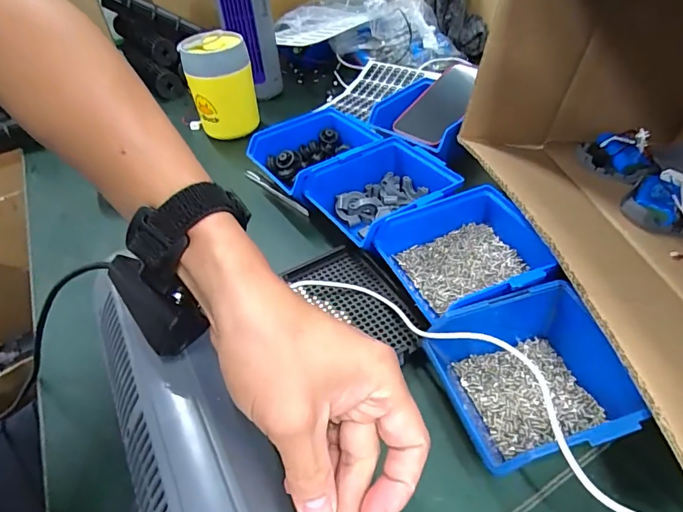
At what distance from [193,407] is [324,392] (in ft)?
0.327

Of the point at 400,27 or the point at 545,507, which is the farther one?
the point at 400,27

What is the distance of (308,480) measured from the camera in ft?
0.725

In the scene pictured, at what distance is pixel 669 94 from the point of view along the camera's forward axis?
488mm

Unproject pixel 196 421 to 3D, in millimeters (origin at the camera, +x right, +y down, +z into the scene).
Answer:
(-86, 98, 259)

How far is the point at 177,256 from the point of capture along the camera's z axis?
0.774 feet

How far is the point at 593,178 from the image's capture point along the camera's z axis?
0.483 metres

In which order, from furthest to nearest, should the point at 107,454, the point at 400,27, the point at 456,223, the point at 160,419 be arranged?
the point at 400,27 > the point at 456,223 > the point at 107,454 > the point at 160,419

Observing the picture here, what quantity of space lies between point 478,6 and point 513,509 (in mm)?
884

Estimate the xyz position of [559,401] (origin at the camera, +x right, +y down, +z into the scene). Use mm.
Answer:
(164, 110, 329)

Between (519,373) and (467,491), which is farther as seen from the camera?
(519,373)

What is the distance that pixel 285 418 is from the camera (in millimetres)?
204

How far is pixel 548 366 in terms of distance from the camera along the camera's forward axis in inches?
13.82

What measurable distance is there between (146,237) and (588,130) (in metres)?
0.546

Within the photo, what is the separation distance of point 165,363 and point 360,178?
0.312 metres

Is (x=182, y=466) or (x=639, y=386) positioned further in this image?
(x=639, y=386)

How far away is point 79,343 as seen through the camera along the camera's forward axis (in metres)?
0.385

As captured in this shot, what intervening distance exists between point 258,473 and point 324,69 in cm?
74.8

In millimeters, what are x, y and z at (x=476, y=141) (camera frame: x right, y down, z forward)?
(158, -134, 512)

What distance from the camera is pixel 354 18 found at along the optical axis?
0.789m

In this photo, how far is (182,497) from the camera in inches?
9.00

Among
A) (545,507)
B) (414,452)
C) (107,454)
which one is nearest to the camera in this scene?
(414,452)

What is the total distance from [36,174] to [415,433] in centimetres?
65.8
